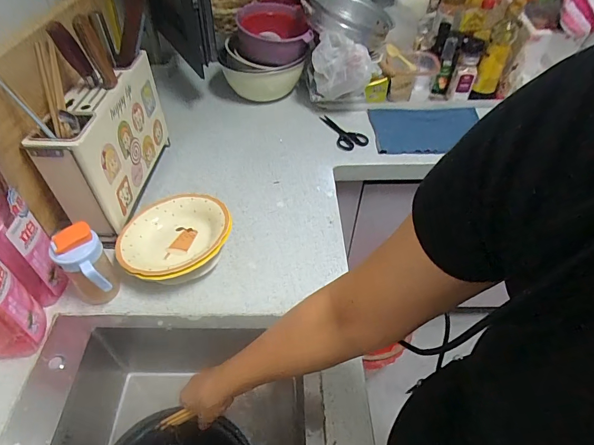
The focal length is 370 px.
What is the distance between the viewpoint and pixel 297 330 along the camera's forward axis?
0.395m

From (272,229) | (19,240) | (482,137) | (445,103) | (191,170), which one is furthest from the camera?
(445,103)

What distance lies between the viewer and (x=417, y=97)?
1103 mm

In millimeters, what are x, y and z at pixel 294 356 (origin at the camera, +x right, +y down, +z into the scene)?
(-4, 149, 401)

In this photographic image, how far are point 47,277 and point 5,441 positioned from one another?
0.252 meters

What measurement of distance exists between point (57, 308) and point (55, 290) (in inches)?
1.28

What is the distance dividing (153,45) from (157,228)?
77.9 centimetres

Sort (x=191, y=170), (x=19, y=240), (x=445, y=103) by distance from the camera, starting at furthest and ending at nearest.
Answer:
(x=445, y=103)
(x=191, y=170)
(x=19, y=240)

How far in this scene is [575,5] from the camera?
39.37 inches

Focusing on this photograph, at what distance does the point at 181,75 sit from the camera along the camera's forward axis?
135.6 centimetres

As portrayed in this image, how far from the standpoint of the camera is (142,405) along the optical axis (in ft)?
2.205

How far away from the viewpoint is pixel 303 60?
1.047m

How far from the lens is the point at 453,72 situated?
43.16 inches

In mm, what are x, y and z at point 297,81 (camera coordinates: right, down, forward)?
(-5, -400, 1105)

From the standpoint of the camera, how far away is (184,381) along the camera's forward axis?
0.731m

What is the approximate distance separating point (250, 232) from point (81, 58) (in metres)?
0.419

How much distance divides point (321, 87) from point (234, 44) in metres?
0.263

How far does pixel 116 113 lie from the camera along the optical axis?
0.648m

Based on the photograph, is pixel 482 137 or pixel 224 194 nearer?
pixel 482 137

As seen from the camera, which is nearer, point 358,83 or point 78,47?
point 78,47

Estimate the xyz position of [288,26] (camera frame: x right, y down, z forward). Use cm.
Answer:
(-3.2, -54.3, 108.3)

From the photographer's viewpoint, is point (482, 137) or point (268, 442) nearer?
point (482, 137)

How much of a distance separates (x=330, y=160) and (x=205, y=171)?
31.0cm
